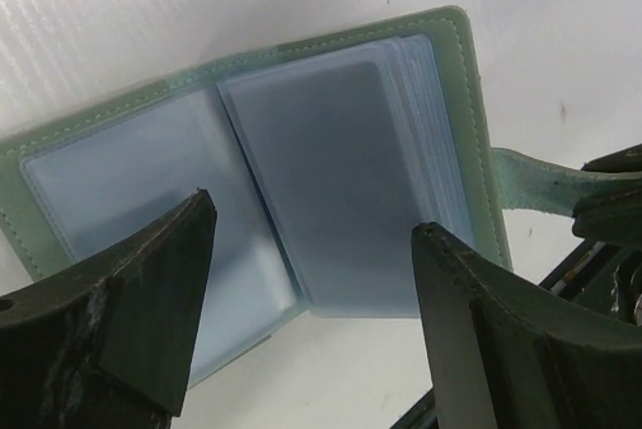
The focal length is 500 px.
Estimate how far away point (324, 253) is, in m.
0.171
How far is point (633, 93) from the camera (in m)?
0.295
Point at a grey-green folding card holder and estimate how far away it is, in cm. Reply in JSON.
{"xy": [328, 143], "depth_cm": 14.7}
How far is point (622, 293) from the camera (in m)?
0.331
